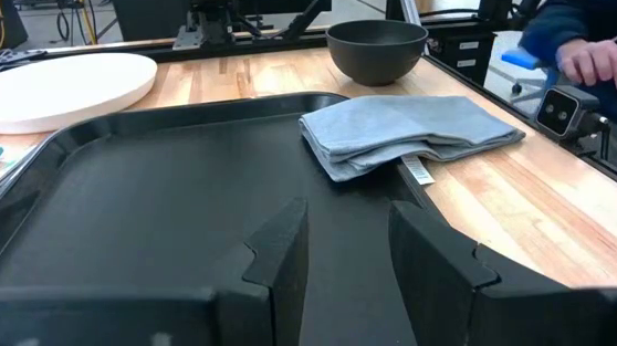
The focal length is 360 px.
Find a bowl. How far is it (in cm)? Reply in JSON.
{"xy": [376, 46], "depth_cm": 47.2}
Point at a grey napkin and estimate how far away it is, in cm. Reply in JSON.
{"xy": [372, 129], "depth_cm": 36.0}
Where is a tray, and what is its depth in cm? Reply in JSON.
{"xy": [145, 190], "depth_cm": 33.5}
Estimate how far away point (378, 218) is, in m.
0.297
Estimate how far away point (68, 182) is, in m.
0.350
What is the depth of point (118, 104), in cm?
47.4
